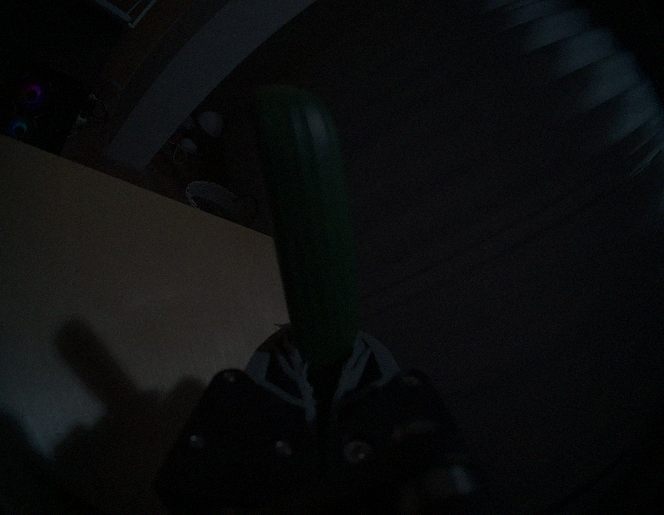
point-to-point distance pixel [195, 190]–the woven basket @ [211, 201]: 13 cm
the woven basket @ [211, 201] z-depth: 119 cm
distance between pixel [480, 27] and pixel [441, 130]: 76 cm
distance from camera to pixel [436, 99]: 116 cm
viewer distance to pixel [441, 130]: 112 cm
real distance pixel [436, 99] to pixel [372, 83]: 41 cm
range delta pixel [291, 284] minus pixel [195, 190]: -99 cm
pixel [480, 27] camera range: 110 cm
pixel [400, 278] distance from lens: 109 cm
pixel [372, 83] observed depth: 136 cm
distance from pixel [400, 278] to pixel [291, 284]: 106 cm
